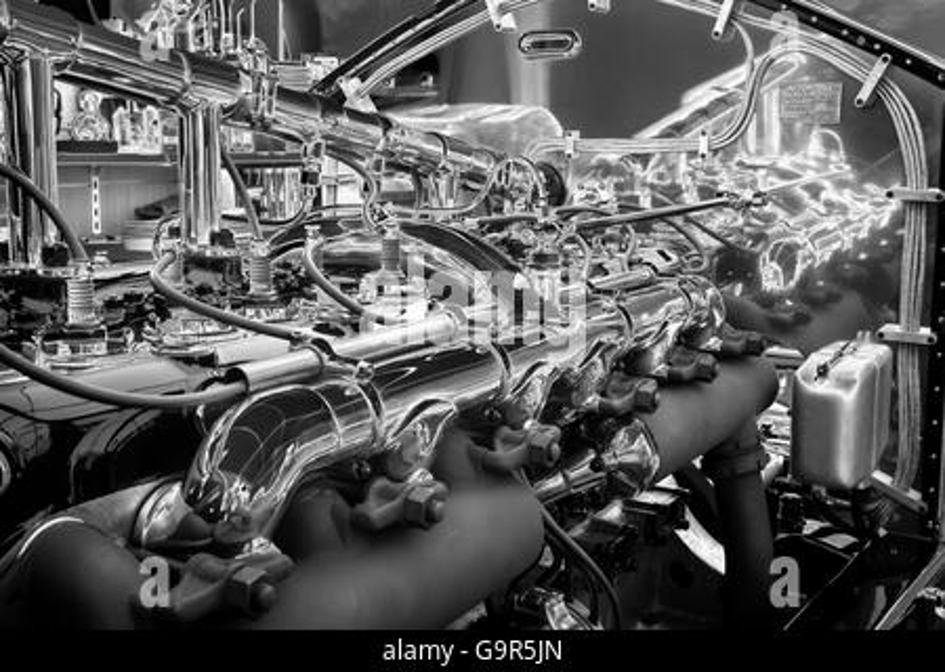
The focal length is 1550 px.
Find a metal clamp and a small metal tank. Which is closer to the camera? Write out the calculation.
Metal clamp: pixel (908, 337), depth ≈ 182.7 cm
Small metal tank: pixel (841, 414), depth ≈ 164.9 cm
Depths: 164.9 < 182.7
Answer: small metal tank
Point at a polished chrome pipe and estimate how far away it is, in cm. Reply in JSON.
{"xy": [200, 173], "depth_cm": 132.6}
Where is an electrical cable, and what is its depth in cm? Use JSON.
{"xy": [215, 311], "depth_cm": 118.8}
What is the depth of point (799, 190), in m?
1.88
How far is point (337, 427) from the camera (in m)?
1.13
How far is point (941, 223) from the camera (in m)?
1.81
